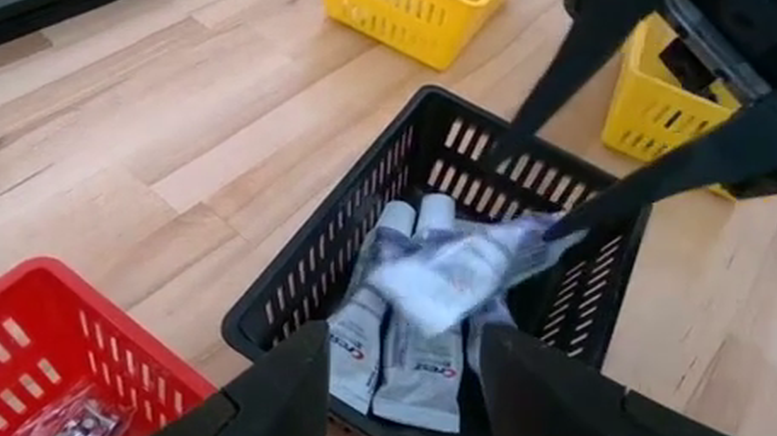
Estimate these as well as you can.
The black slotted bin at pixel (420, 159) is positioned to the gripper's right.
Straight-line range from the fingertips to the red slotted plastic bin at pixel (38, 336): thirteen centimetres.
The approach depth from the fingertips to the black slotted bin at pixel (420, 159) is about seventeen centimetres.
